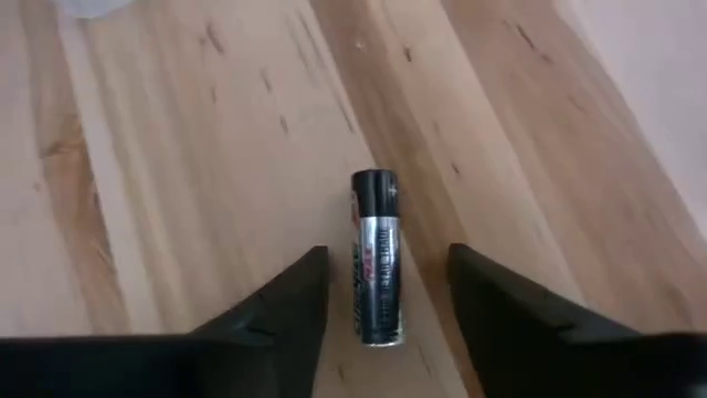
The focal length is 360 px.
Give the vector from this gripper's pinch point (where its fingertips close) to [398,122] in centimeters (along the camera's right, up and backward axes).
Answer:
(0.1, 4.3, -0.3)

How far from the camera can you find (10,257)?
10.4 centimetres

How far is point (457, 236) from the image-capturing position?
0.347 feet

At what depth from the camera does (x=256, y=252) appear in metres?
0.105

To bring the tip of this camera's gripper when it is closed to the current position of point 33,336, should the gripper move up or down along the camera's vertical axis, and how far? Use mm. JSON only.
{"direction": "down", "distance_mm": 20}

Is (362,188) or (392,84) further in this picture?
(392,84)

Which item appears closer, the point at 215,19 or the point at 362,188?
the point at 362,188

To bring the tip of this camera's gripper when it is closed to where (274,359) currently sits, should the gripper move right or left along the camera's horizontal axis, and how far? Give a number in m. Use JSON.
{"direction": "left", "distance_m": 0.024}

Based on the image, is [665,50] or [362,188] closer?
[362,188]

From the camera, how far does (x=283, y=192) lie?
108mm

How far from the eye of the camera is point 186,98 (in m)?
0.113

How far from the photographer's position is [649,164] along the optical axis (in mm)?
110

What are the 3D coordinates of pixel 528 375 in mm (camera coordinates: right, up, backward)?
(31, -32, -66)

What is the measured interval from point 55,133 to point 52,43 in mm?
31

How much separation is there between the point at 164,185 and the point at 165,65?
0.040 m

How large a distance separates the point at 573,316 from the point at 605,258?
0.054 m

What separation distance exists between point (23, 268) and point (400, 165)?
11.5 centimetres

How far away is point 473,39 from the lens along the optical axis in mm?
117

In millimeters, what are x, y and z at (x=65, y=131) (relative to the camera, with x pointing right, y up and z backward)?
(-92, 21, -111)

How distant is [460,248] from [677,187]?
0.234 feet

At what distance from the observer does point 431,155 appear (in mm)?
110

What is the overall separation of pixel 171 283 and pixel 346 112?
2.86 inches

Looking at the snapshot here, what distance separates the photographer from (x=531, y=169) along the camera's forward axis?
10.9 cm

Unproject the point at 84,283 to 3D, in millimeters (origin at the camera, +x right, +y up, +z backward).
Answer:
(-80, -24, -103)

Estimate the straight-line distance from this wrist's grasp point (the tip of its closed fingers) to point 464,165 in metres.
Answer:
0.036
